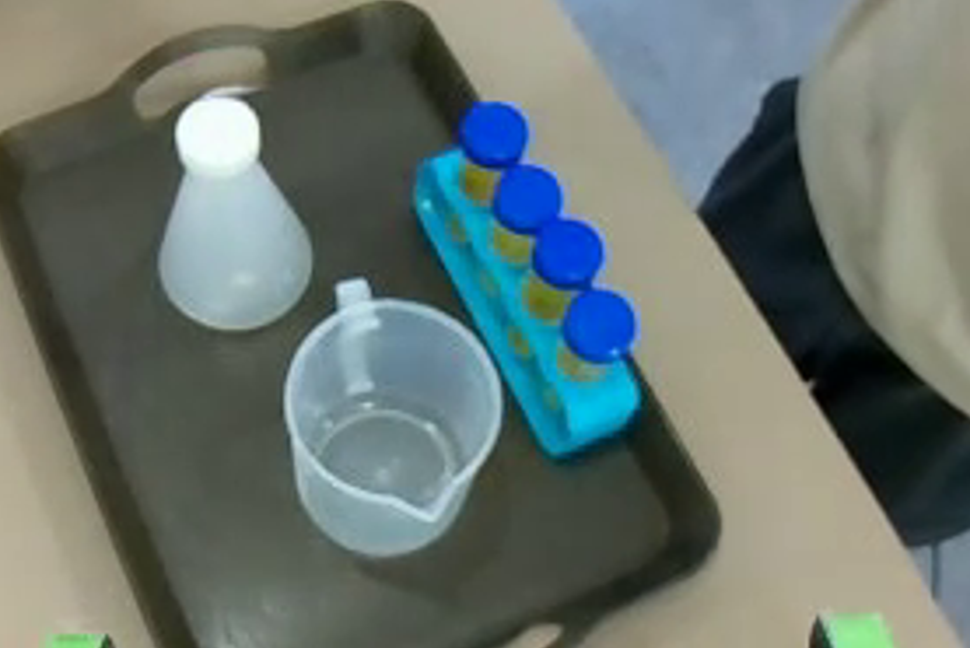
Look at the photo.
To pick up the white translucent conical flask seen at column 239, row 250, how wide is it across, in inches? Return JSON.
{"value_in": 2.5}
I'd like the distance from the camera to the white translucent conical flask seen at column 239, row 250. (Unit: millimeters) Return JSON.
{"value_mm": 627}
